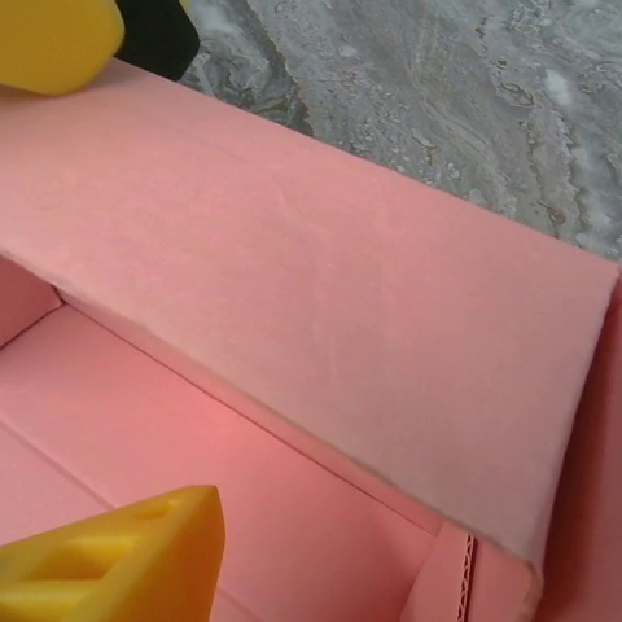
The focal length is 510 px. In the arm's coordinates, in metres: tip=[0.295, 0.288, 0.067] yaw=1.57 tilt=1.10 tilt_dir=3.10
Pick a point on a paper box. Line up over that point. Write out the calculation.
Paper box: at (329, 324)
Spot straight below the gripper: (362, 503)
Gap right in the picture ≈ -0.007 m
Gap up in the picture ≈ 0.005 m
Picture right, in the arm's axes = (cos(yaw), sin(yaw)) = (cos(1.57), sin(1.57)) = (0.001, 1.000)
Picture up, in the arm's axes = (-sin(yaw), cos(yaw)) = (-1.000, 0.001)
Move = gap right × picture right + gap up × picture up = -0.007 × (0.001, 1.000) + 0.005 × (-1.000, 0.001) = (-0.005, -0.007) m
Goal = tip + move = (0.295, 0.288) + (-0.005, -0.007) = (0.290, 0.281) m
Distance to move = √((-0.005)² + (-0.007)²) = 0.009 m
Lined up already (within 0.02 m)? 0.009 < 0.02, so yes
